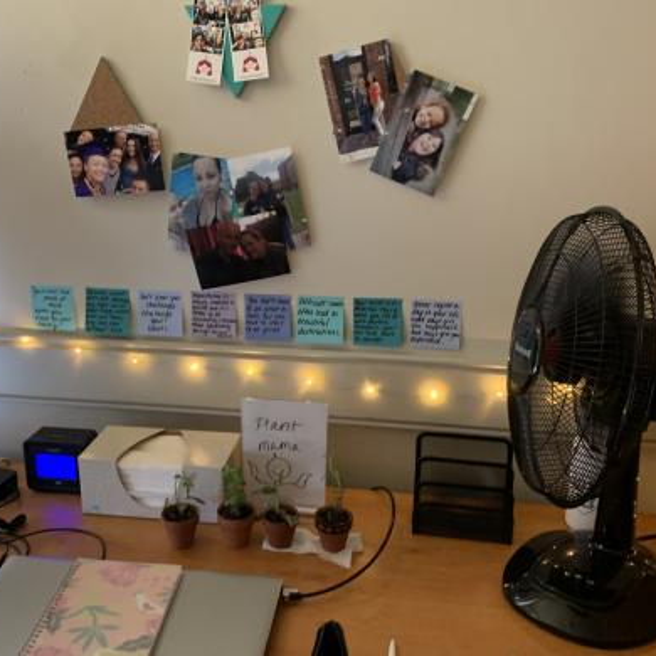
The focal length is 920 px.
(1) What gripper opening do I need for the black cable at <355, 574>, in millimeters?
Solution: 6 mm.
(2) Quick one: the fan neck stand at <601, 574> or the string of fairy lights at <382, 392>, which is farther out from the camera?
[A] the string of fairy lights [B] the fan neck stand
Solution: A
